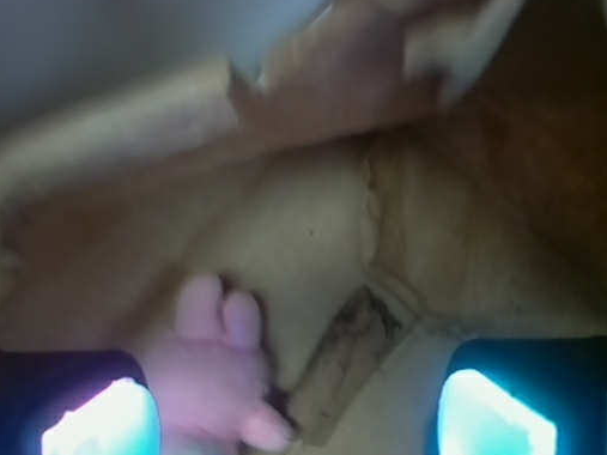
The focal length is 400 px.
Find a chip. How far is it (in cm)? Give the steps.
Position in the image: (341, 359)
Endpoints: (293, 428), (386, 306)
Span in the image = sqrt((386 - 293)**2 + (428 - 306)**2) = 153 px
True span ~ 5.4 cm
Distance = focal length * true span / span in the image = 400 * 5.4 / 153 = 14.1 cm
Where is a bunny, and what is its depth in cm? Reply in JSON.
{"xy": [220, 365], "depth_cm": 12.4}
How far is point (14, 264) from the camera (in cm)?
7.7
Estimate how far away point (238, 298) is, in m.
0.131
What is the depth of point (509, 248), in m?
0.145
